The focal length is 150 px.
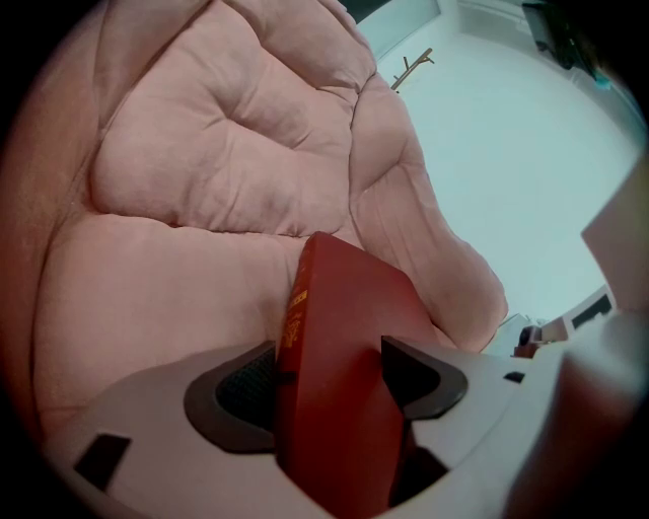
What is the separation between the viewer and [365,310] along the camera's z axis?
0.107 metres

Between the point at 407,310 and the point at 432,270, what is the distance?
13.2 centimetres

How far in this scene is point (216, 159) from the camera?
10.8 cm

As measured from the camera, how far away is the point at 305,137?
7.79 inches

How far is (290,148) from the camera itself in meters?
0.197

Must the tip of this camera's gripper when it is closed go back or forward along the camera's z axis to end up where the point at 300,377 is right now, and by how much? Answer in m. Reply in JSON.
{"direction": "back", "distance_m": 0.046}

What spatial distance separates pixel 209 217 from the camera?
0.119 m

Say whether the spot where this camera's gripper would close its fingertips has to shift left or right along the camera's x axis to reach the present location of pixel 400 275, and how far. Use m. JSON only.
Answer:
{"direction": "right", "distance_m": 0.072}

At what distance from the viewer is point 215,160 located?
0.107m

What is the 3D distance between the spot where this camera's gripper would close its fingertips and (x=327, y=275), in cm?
4.4

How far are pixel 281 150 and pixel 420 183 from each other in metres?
0.265

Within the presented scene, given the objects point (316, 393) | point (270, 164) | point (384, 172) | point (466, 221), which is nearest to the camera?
point (316, 393)

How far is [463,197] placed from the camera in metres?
0.593

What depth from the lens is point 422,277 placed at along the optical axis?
22.1 cm

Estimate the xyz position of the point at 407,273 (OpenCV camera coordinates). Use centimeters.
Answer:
(13.2, 2.0, 23.3)

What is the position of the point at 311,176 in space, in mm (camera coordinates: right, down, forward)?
(-23, -128, 214)

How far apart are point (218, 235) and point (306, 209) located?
5.02 inches

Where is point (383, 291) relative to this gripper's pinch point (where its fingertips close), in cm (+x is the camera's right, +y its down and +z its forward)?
(4.2, -2.7, 1.8)

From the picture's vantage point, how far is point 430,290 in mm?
214

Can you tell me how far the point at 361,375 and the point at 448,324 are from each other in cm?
21.9

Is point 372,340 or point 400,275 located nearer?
point 372,340

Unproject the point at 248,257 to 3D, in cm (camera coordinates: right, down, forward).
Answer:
(-7.7, -0.3, 14.2)

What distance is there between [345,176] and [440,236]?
19.8cm

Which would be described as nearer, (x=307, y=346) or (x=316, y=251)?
(x=307, y=346)

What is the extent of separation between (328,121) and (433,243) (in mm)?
272

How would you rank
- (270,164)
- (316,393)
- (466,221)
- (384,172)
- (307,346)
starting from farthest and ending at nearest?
(466,221) > (384,172) > (270,164) > (307,346) > (316,393)

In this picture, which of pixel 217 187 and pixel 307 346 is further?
pixel 217 187
